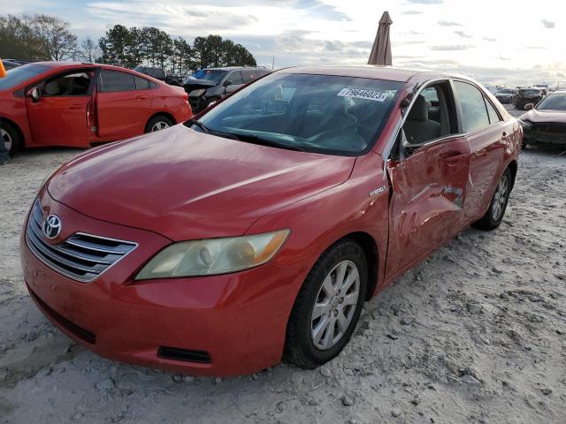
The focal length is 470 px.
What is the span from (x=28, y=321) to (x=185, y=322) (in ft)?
4.52

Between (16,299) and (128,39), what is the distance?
3053 inches

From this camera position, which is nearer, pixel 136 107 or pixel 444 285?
pixel 444 285

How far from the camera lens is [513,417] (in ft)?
7.33

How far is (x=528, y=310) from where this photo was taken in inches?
127

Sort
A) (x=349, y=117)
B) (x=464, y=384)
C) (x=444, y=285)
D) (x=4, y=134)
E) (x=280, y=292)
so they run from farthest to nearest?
(x=4, y=134) > (x=444, y=285) > (x=349, y=117) > (x=464, y=384) > (x=280, y=292)

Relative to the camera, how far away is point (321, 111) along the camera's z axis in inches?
121

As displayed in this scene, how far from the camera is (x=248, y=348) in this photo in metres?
2.03

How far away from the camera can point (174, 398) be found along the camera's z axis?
221 cm

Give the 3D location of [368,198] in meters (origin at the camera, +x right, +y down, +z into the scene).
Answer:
(0.45, -0.07, 2.46)

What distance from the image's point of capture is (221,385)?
2324mm

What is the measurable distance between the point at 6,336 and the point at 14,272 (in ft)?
2.78

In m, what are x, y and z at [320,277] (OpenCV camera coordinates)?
(0.17, 0.31, 2.19)

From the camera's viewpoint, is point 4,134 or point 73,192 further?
point 4,134

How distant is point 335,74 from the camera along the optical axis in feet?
11.2

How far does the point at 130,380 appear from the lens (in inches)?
91.4

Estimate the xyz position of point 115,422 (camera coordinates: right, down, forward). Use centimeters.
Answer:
(-73, 92, 205)

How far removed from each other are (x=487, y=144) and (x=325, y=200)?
2.32m

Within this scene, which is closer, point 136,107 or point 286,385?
point 286,385

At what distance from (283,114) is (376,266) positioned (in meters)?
1.23

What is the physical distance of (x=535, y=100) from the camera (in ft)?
97.0

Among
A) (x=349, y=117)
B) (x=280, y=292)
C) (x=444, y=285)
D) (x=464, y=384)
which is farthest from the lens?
(x=444, y=285)

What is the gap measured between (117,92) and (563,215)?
6.48 meters
